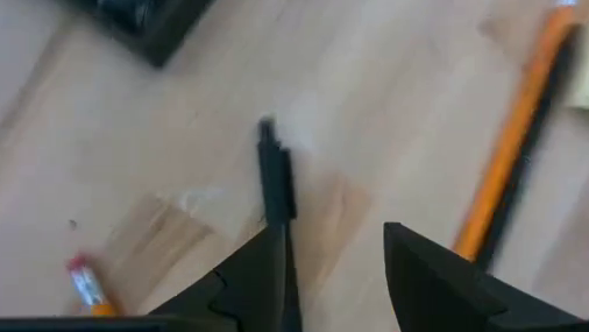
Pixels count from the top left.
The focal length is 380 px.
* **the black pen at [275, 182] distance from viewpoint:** 15.9 cm
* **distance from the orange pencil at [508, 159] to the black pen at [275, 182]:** 11.3 cm
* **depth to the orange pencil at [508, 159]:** 17.9 cm
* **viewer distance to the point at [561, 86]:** 18.5 cm
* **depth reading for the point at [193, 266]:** 15.8 cm
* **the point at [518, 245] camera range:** 18.2 cm
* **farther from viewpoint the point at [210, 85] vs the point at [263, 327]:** the point at [210, 85]
